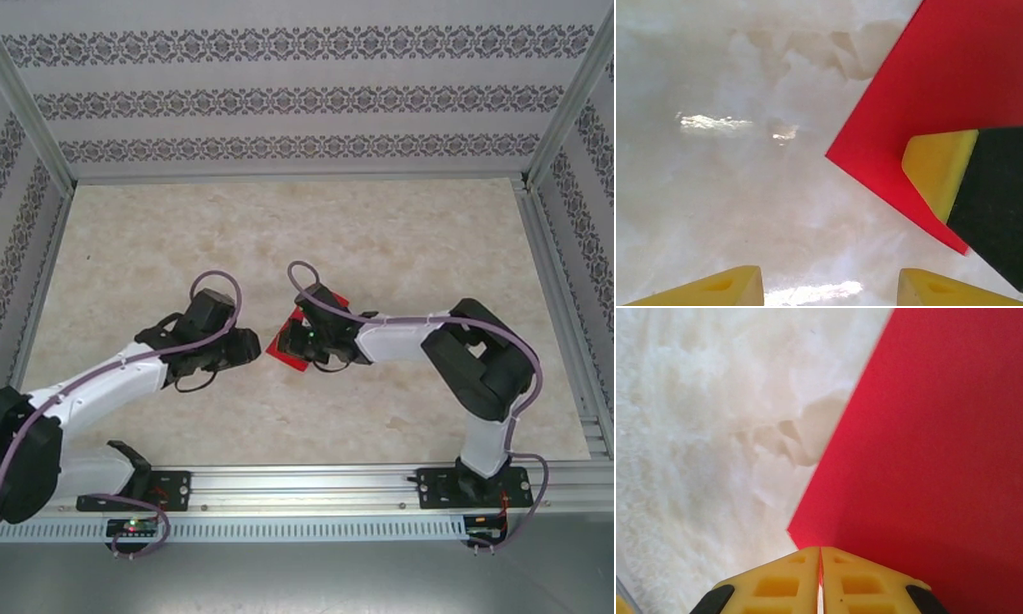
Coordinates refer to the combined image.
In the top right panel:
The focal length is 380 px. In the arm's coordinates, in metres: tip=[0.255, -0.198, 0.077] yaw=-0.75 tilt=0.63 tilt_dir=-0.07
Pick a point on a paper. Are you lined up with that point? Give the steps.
Paper: at (978, 57)
Going straight down, the gripper lands at: (748, 221)
Error right in the picture ~ 0.124 m
Error up in the picture ~ 0.073 m
Picture right, in the arm's axes = (cos(yaw), sin(yaw)) = (cos(-0.75), sin(-0.75)) = (0.732, -0.682)
Picture up, in the arm's axes = (-sin(yaw), cos(yaw)) = (0.682, 0.732)
Move = error right * picture right + error up * picture up = 0.124 * (0.732, -0.682) + 0.073 * (0.682, 0.732) = (0.141, -0.031) m
Target = tip + move = (0.255, -0.198) + (0.141, -0.031) = (0.396, -0.229) m
Length of the move = sqrt(0.141**2 + (-0.031)**2) = 0.144 m
Lined up (within 0.02 m)? 0.144 >= 0.02, so no
